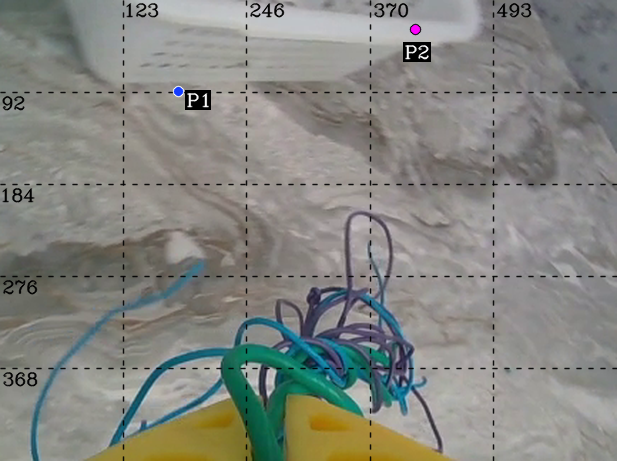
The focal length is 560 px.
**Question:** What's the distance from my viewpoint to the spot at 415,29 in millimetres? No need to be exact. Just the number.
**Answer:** 308

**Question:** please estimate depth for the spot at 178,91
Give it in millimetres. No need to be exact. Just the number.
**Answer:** 332

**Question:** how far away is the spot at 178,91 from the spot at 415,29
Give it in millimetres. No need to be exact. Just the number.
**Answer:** 141

